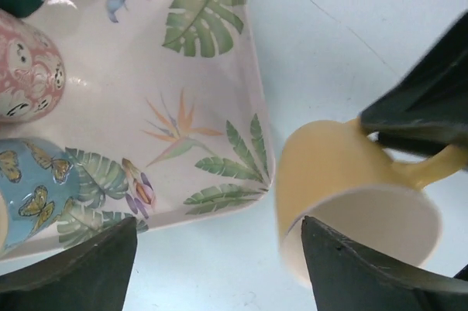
When the yellow mug located at [338, 178] and the leaf-print tray located at [160, 115] are compared, the object closer to the robot's fingertips is the yellow mug.
When the blue butterfly mug located at [24, 178] and the pink mug located at [17, 66] are compared, the object closer to the robot's fingertips is the blue butterfly mug.
